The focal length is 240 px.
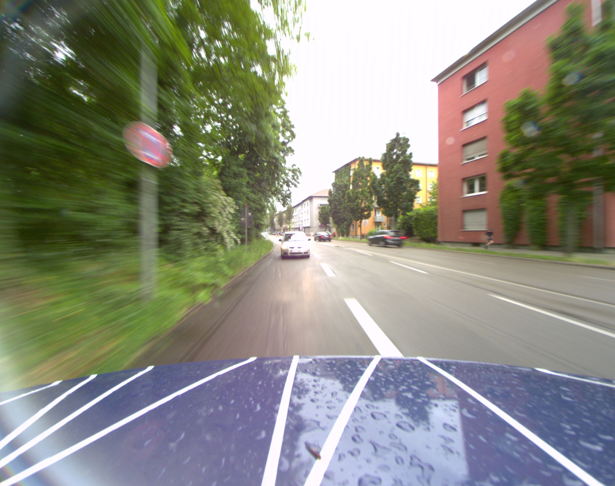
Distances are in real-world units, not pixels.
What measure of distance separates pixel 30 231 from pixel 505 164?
17406 mm

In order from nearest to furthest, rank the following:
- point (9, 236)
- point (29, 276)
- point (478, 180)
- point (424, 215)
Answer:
point (9, 236)
point (29, 276)
point (478, 180)
point (424, 215)

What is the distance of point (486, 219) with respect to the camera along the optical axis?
1897 centimetres

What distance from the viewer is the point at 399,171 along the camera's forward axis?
78.2ft

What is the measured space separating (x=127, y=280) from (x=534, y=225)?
68.1ft

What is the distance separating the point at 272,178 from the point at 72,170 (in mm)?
16520

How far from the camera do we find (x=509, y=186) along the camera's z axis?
56.1 ft

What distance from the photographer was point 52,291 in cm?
325

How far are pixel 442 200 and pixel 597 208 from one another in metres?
9.77

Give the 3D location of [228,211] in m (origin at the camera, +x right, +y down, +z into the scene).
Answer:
(-4.06, -1.63, 12.18)

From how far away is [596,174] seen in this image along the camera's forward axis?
1029 centimetres

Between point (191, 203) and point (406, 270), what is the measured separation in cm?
838

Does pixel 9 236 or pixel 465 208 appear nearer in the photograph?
pixel 9 236

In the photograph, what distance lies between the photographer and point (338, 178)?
53.4 m

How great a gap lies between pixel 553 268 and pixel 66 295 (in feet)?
49.6

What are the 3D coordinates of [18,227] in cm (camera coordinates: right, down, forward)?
(-420, -23, 331)

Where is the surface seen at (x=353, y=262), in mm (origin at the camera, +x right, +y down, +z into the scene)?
(2284, 945, 12369)

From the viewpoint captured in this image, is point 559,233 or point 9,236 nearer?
point 9,236

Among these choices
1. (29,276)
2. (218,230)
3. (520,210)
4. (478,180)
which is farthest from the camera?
(478,180)

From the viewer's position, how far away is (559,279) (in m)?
7.85

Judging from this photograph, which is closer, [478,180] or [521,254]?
[521,254]

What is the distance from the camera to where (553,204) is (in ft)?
49.3

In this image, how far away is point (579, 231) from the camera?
13992mm
